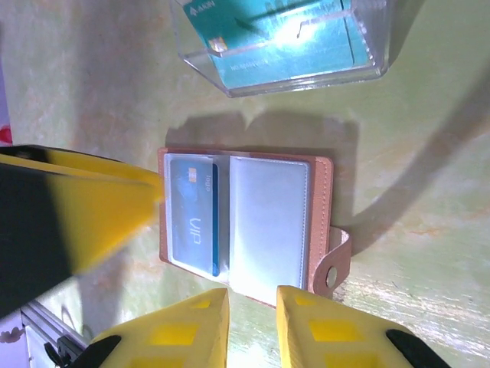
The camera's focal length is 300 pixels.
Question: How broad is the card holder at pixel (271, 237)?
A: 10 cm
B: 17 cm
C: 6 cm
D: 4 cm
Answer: A

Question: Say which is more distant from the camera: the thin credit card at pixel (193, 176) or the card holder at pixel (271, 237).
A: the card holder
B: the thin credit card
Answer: B

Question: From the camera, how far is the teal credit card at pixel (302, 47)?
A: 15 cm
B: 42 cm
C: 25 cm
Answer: A

